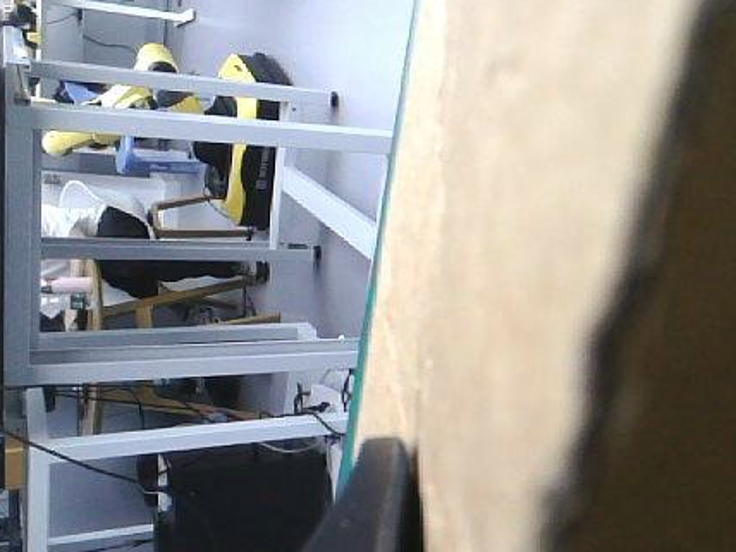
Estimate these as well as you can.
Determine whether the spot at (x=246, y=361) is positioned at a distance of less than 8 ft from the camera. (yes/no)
yes

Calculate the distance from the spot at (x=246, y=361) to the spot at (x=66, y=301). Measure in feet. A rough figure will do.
6

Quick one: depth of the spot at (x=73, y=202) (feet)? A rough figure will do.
12

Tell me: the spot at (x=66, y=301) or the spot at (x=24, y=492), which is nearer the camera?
spot at (x=24, y=492)

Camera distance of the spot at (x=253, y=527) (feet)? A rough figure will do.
7

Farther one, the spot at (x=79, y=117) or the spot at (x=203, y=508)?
spot at (x=203, y=508)

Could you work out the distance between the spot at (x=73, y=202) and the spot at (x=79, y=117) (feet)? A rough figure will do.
6

